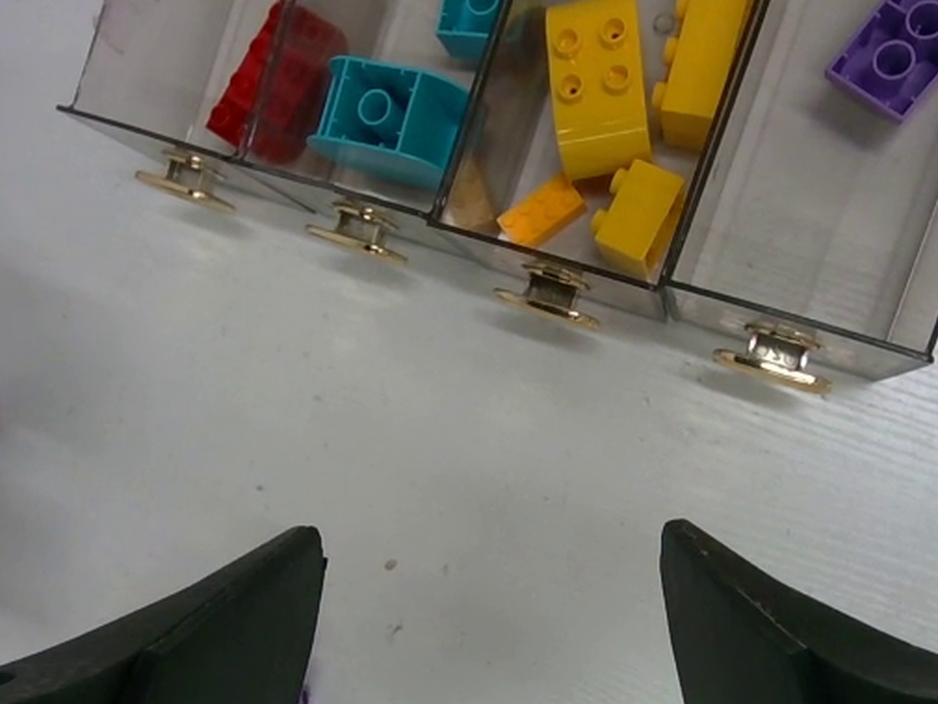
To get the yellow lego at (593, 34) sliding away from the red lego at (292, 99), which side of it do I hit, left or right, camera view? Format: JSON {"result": "left"}
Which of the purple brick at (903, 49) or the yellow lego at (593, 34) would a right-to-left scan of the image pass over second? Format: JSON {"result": "the yellow lego"}
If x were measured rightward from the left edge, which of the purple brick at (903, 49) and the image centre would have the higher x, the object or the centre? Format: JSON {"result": "the object"}
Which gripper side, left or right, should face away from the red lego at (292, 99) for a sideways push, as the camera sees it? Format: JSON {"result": "right"}
